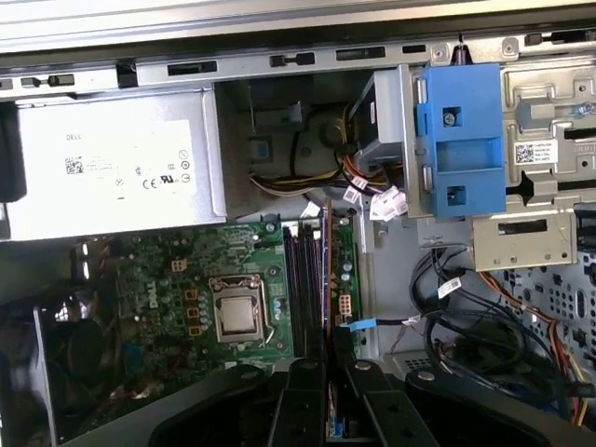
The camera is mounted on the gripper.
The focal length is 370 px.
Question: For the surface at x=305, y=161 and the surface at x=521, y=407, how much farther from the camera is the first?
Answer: 10.8 inches

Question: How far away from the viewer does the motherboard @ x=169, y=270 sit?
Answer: 14.0 inches

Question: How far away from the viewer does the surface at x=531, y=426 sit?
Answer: 3.2 inches

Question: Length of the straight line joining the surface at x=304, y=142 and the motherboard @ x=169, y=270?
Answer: 7.1 inches

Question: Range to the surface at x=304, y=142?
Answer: 14.2 inches

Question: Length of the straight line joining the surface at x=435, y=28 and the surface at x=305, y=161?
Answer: 7.3 inches

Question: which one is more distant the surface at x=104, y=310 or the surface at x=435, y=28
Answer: The surface at x=104, y=310

